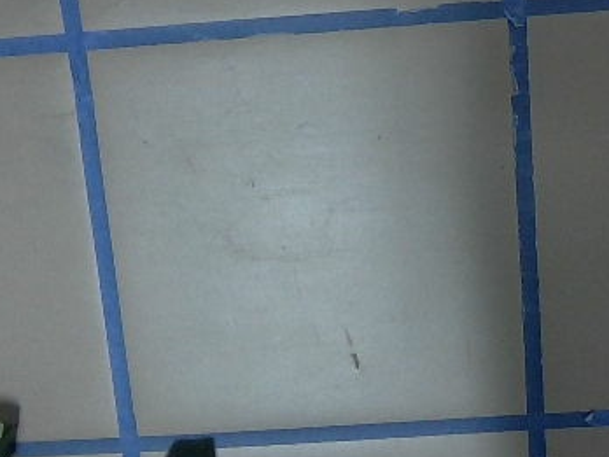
**Give me the depth of the spot at pixel (221, 133).**
approximately 45.6 cm

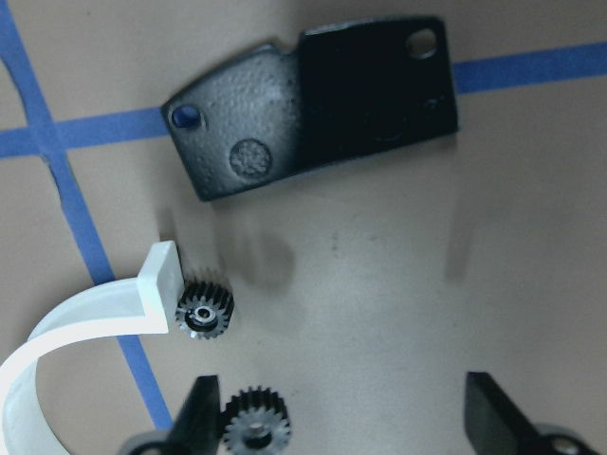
**Give me the depth of the spot at pixel (90, 409).**
approximately 21.3 cm

